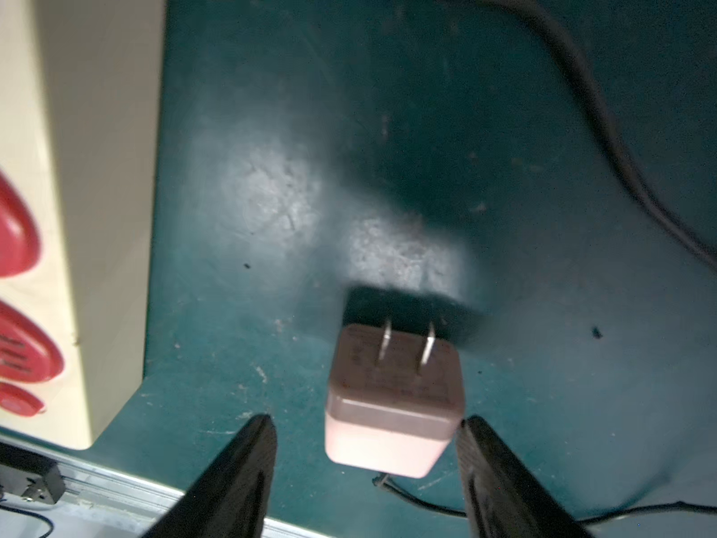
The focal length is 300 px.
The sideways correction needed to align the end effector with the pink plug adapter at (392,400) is 9 mm right.
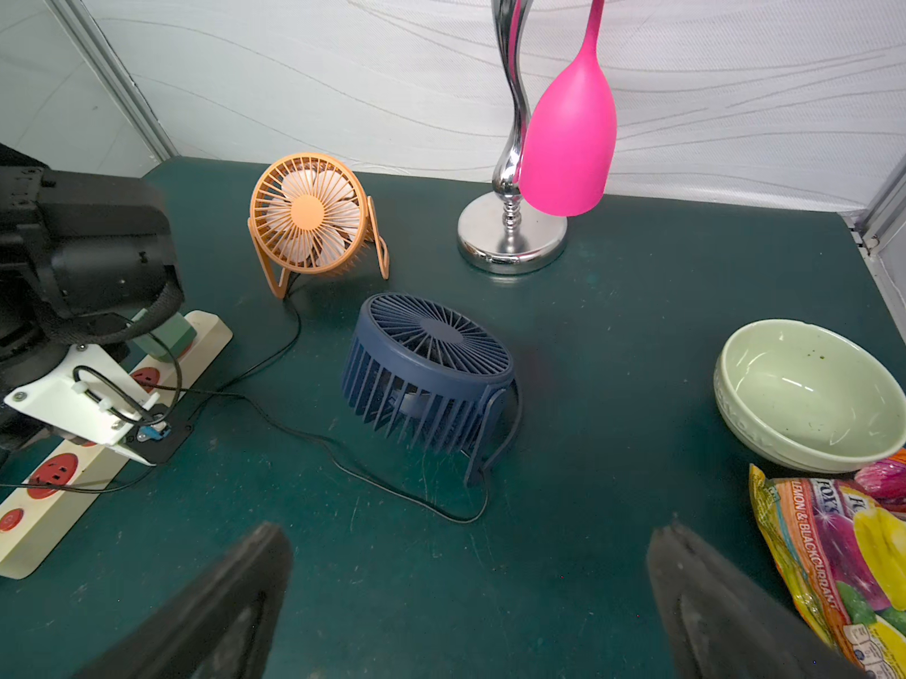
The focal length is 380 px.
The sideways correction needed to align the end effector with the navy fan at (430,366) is 23 mm left.
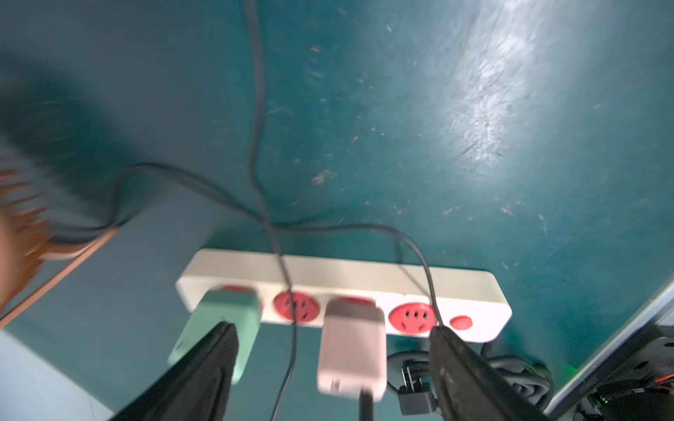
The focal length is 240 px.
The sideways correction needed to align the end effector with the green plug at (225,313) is 73 mm left.
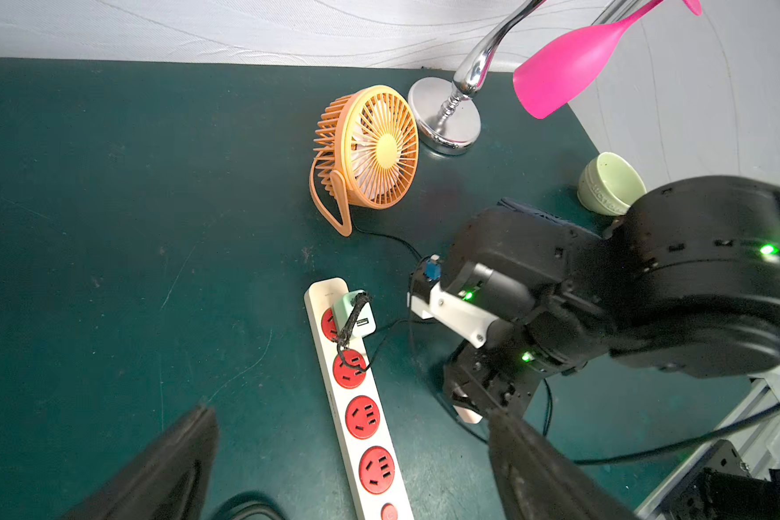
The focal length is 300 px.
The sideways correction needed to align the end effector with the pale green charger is 11 mm right.
